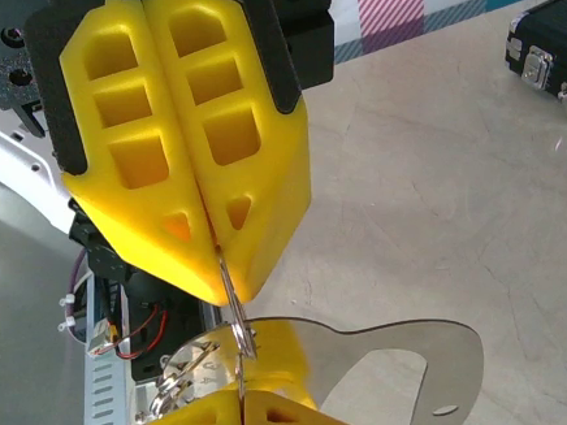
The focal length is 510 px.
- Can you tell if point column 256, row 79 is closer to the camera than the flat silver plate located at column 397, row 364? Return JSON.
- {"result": true}
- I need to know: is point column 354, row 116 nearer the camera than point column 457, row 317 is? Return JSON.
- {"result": false}
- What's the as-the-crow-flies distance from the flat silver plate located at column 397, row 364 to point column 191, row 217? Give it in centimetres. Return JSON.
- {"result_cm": 34.4}
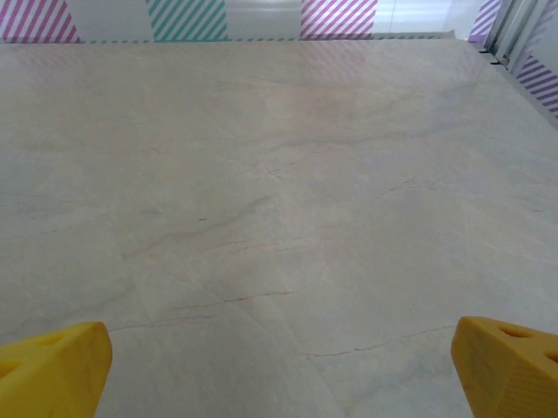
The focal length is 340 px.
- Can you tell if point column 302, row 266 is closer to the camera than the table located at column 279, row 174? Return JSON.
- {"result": true}
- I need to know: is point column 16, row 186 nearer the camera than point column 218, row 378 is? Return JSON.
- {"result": false}
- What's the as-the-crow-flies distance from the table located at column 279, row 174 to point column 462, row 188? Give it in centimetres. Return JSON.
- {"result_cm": 12.6}
